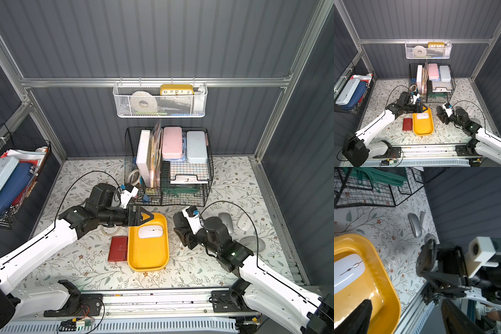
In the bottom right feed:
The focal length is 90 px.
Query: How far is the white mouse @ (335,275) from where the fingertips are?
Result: About 17.4 centimeters
